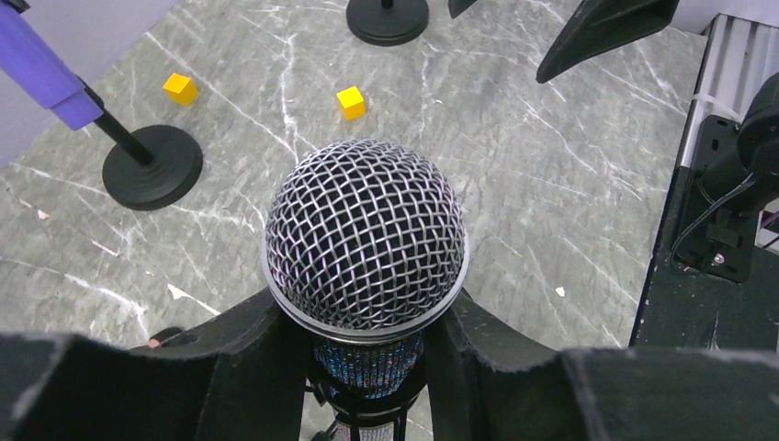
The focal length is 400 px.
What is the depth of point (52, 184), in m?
0.458
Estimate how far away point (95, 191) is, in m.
0.453
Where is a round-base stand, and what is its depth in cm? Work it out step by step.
Location: (147, 186)
Edges: (113, 198), (192, 138)
Apparent span = sqrt((192 - 113)**2 + (198 - 138)**2) = 99 px
Physical span ~ 10.7 cm
Depth = focal length * physical span / apparent span = 400 * 10.7 / 99 = 43.2 cm
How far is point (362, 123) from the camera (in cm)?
48.3
